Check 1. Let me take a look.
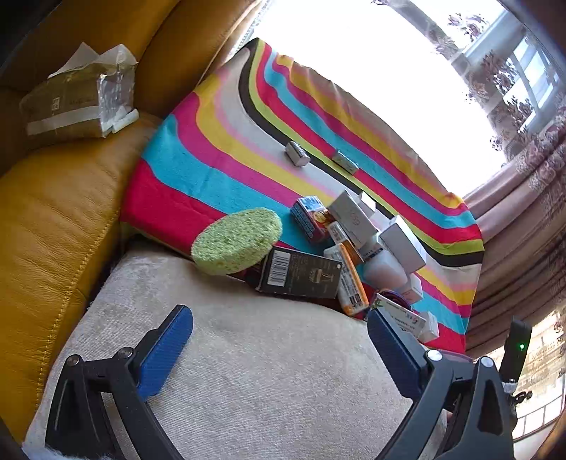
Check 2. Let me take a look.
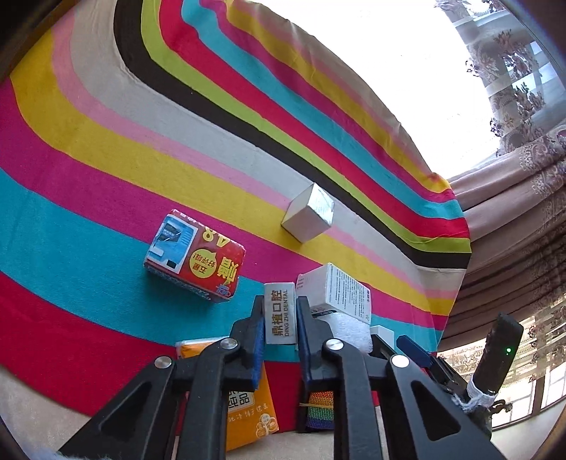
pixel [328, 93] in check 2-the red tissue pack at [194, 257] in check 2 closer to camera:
The red tissue pack at [194, 257] in check 2
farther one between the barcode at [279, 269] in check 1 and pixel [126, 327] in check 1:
The barcode at [279, 269] in check 1
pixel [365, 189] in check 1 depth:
0.493 metres
